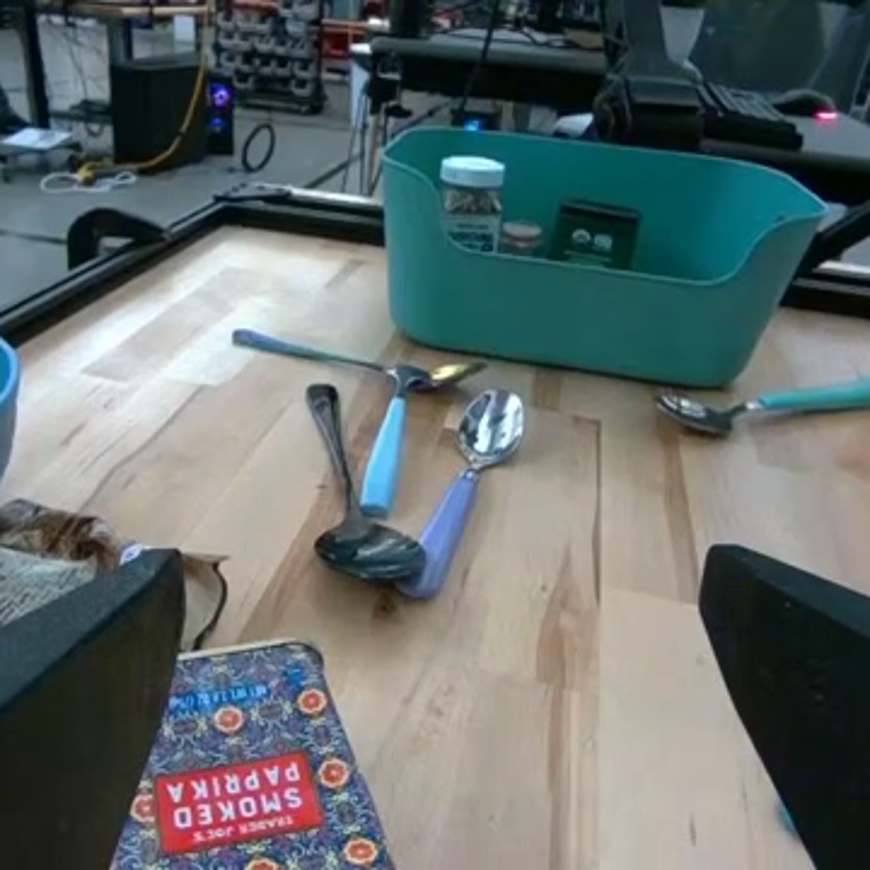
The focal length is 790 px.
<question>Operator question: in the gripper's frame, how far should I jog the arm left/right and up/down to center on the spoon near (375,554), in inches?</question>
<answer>Aligning the claw with the spoon near (375,554) in the gripper's own frame takes 0.4 inches to the left and 3.7 inches down.</answer>
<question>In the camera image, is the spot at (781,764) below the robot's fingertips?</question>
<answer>Yes.</answer>
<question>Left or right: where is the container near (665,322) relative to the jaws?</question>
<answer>Right, as far as I can tell.</answer>
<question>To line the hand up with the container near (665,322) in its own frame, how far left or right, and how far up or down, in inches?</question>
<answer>Go 6.6 inches to the right and 1.5 inches down.</answer>
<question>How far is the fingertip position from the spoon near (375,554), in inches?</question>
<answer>Approximately 8.2 inches.</answer>
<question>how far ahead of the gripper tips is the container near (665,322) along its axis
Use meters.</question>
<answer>Something like 0.383 meters.</answer>
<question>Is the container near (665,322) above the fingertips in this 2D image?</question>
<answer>Yes.</answer>
